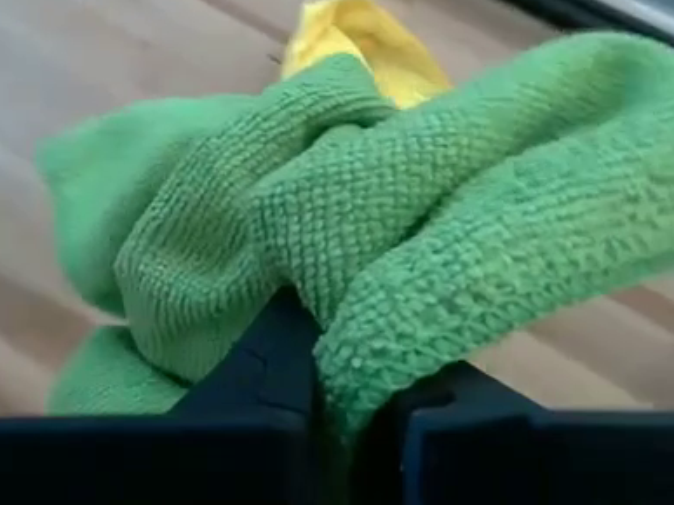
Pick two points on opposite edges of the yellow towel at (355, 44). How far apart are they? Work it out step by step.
True span ≈ 9.2 cm
Opposite edges: (298, 30), (438, 66)
Span in pixels = √((438 - 298)² + (66 - 30)²) = 145 px
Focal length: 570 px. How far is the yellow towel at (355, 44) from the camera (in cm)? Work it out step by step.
Distance from the camera = focal length · true span / span in pixels = 570 · 9.2 / 145 = 36.2 cm
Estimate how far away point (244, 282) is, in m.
0.107
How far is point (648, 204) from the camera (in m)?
0.081
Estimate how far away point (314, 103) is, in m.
0.114
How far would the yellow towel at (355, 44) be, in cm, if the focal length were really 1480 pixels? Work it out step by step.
Distance from the camera = focal length · true span / span in pixels = 1480 · 9.2 / 145 = 93.9 cm
